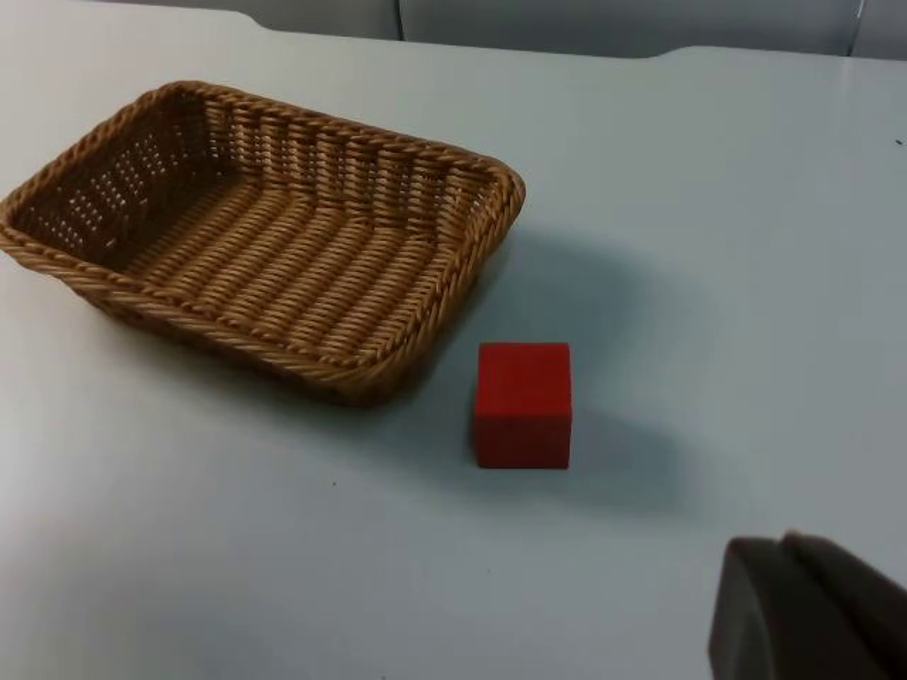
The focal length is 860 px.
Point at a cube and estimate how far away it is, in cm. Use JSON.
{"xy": [525, 404], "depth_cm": 43.8}
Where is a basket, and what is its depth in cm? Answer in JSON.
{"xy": [303, 244], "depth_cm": 59.9}
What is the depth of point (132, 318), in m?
0.56
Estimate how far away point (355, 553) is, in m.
0.45
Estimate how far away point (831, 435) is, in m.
0.47
